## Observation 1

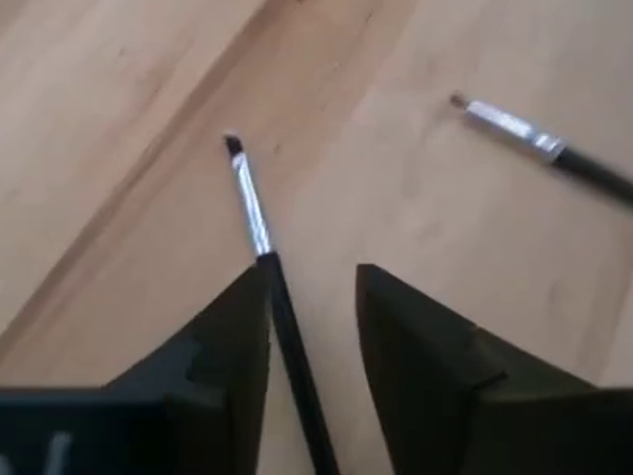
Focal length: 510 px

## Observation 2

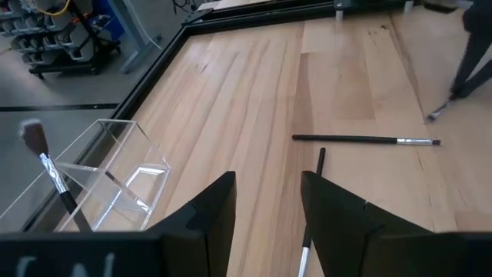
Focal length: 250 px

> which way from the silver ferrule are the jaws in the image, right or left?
Right.
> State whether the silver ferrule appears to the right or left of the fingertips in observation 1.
Right.
